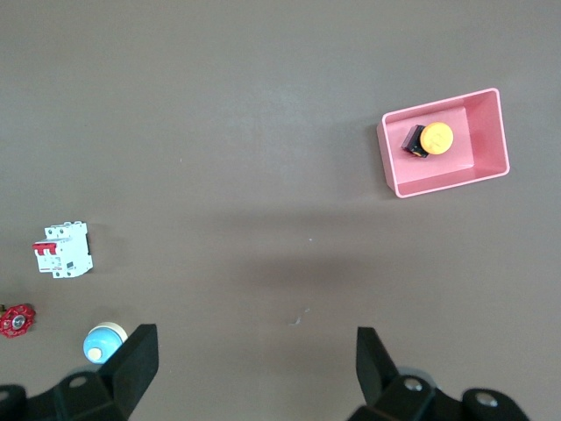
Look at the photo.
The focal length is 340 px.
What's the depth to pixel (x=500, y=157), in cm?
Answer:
43.2 cm.
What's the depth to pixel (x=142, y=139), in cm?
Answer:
50.7 cm.
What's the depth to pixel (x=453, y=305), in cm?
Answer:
52.5 cm.
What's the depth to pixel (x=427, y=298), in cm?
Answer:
52.6 cm.
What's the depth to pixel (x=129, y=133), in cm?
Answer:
50.6 cm.
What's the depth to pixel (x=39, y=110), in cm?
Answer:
50.6 cm.
